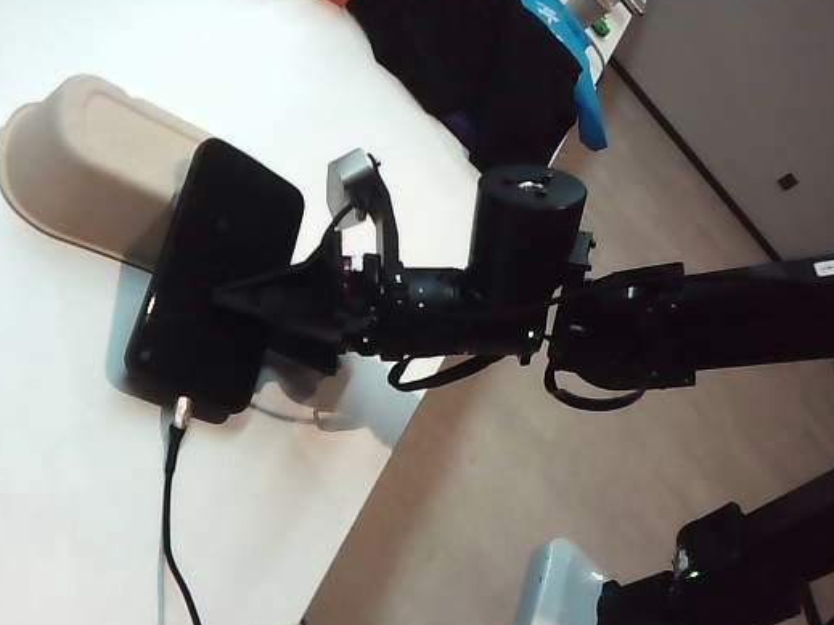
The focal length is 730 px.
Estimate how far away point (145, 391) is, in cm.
42.9
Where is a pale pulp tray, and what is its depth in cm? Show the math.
Pixel: (82, 163)
Endpoints: (1, 127), (172, 196)
Size in the image = √((172 − 1)² + (196 − 127)²) = 184 px
Actual size ≈ 11.5 cm
Depth = focal length × actual size / size in the image = 730 × 11.5 / 184 = 45.6 cm
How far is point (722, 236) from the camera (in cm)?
357.2
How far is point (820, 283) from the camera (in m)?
0.38
